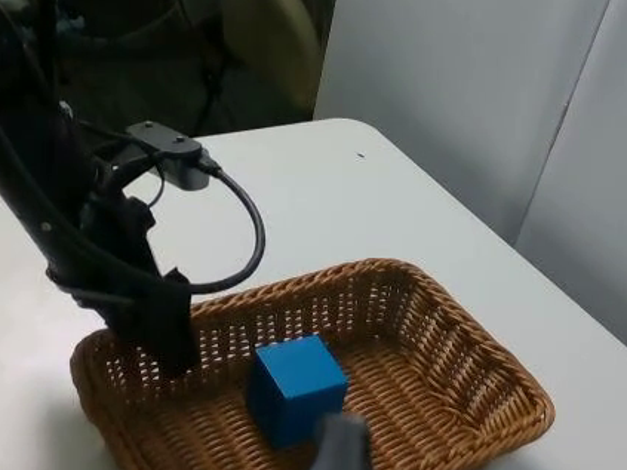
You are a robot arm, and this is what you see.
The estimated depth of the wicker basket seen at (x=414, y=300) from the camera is 28.6 in.
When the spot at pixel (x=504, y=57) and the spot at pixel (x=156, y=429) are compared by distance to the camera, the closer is the spot at pixel (x=156, y=429).
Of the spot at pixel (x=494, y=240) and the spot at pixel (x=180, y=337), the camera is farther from the spot at pixel (x=494, y=240).
